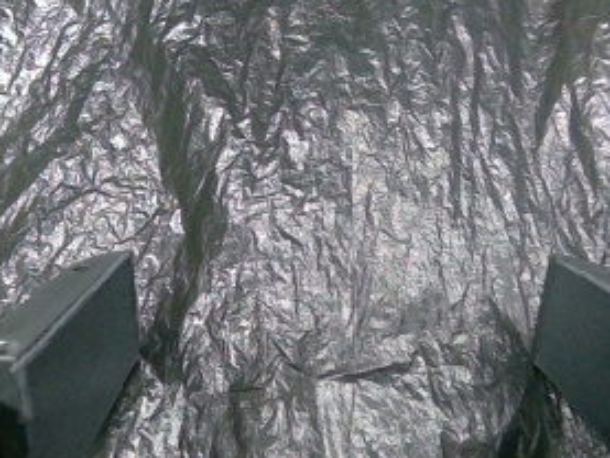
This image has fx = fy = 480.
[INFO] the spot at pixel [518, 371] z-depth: 0.096 meters
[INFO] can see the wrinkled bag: yes
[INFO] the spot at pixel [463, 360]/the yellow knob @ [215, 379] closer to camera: not visible
